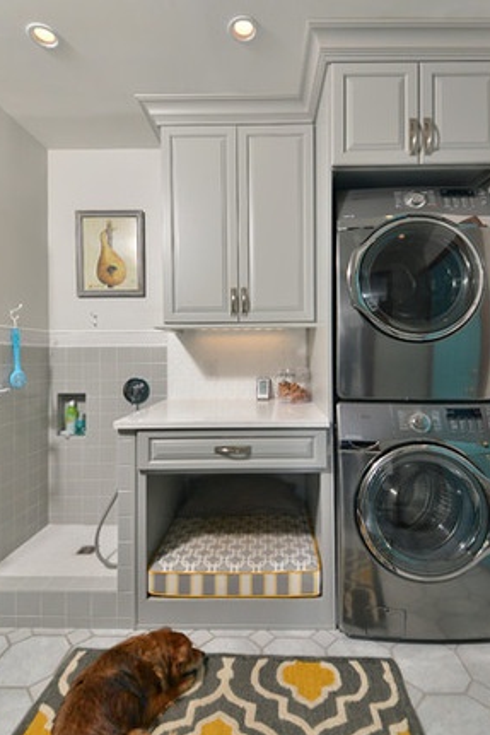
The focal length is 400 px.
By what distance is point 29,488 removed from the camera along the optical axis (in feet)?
7.95

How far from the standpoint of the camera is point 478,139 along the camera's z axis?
1.58 metres

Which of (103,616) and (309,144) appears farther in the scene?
(309,144)

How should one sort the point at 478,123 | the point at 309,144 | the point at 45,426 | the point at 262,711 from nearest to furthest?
1. the point at 262,711
2. the point at 478,123
3. the point at 309,144
4. the point at 45,426

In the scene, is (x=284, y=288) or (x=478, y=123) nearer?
(x=478, y=123)

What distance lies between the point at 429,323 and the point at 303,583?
1.19 metres

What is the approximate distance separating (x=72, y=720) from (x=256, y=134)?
243 centimetres

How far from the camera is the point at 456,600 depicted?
1597mm

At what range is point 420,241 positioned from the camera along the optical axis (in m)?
1.61

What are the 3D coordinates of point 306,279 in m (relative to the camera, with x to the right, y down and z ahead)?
(0.33, -0.47, 2.11)

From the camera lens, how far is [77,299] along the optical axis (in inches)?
103

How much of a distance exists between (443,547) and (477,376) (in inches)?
27.3

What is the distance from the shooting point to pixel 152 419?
68.2 inches

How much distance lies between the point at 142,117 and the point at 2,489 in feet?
7.05

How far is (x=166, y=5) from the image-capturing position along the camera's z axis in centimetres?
147

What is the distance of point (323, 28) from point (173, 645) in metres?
2.37

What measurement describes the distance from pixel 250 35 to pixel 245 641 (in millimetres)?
2433

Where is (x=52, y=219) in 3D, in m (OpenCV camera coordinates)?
(-1.24, -0.96, 2.59)

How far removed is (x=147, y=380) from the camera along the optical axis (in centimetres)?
261

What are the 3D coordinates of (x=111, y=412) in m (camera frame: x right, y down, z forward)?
(-0.84, 0.28, 2.62)

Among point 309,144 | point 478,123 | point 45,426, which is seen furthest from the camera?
point 45,426

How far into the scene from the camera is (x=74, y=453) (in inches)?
103

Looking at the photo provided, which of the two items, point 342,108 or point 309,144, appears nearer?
point 342,108
